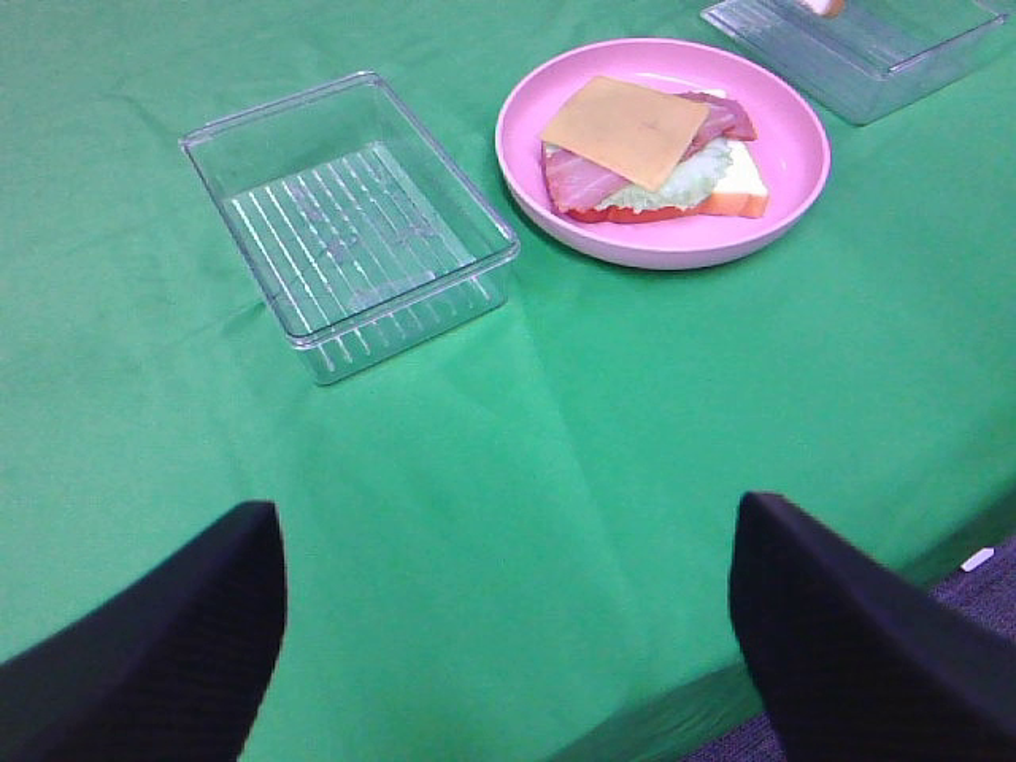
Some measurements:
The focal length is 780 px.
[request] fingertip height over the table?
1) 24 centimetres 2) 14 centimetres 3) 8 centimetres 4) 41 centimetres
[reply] 1)
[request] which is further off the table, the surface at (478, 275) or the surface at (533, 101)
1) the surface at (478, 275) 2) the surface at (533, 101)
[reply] 1)
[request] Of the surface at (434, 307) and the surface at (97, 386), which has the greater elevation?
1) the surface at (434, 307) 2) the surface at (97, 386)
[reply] 1)
